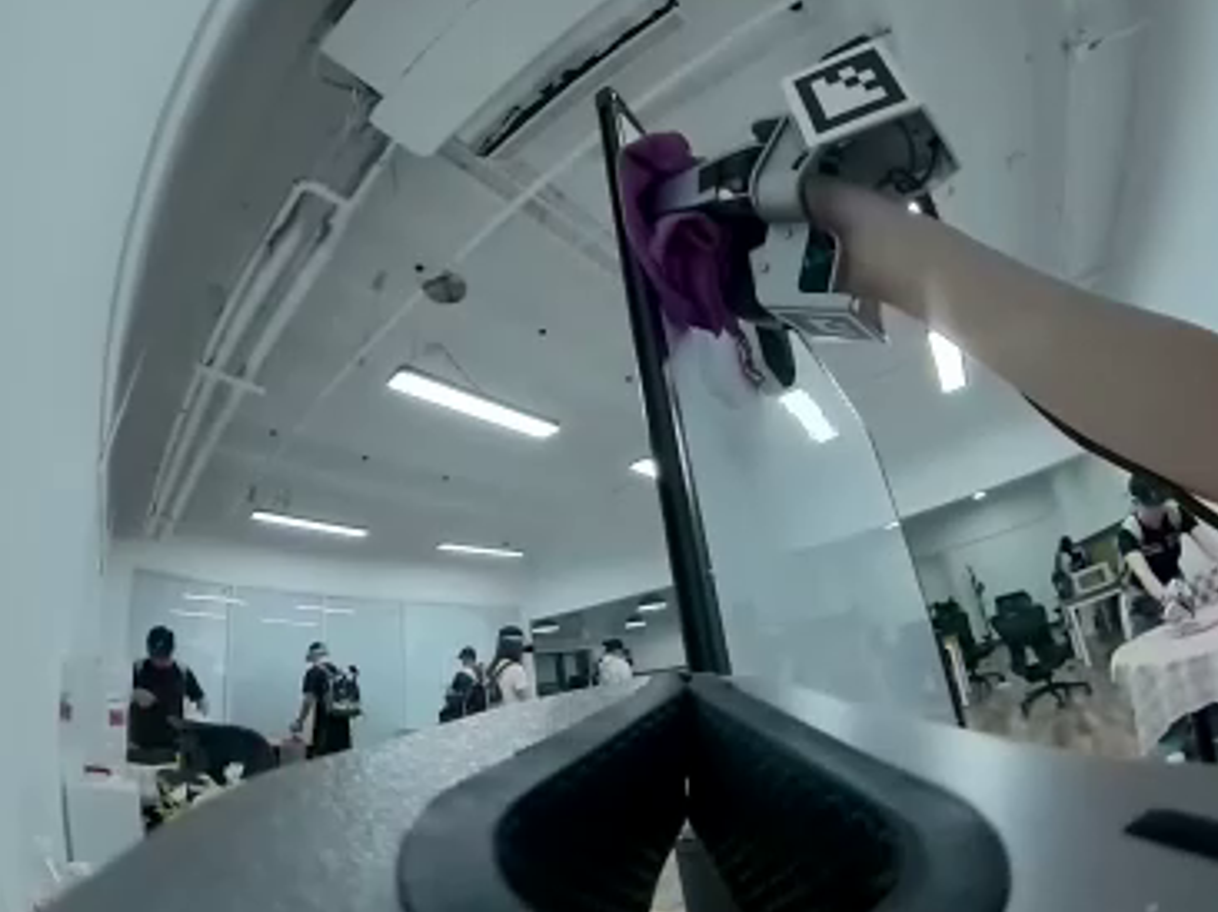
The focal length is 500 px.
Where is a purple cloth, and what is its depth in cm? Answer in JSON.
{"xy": [683, 254], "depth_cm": 31.6}
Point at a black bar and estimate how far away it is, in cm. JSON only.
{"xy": [653, 361], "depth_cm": 28.9}
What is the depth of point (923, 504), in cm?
479.6
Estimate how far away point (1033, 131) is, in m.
2.20
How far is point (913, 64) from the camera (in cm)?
186.8
